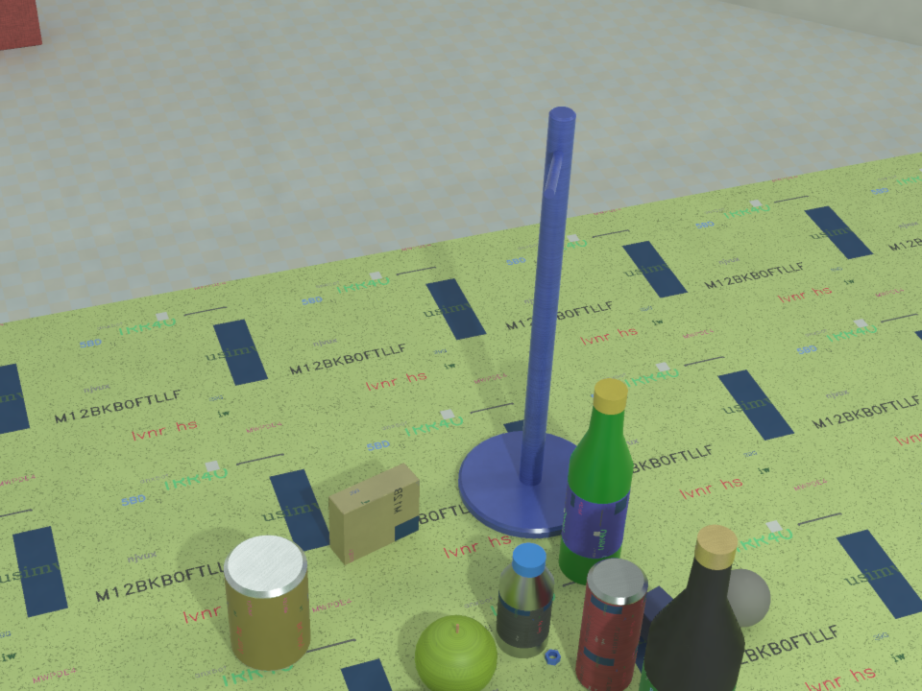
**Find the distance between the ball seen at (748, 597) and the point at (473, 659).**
I get 0.9 feet.

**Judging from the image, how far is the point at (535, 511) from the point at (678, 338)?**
It's about 1.1 feet.

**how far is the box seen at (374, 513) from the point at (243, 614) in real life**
Looks like 0.6 feet.

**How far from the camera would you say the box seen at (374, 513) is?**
4.8 feet, roughly.

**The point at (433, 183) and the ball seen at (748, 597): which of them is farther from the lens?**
The more distant is the point at (433, 183).

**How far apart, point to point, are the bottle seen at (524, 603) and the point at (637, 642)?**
Around 0.3 feet, point to point.

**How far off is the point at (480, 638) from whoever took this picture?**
It's roughly 4.4 feet from the lens.

